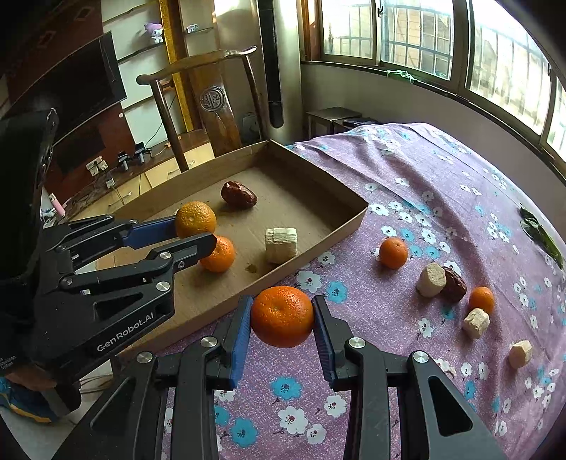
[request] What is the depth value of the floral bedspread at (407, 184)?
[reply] 31.5 cm
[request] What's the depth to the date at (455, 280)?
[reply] 17.5 cm
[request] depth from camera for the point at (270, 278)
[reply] 18.9 cm
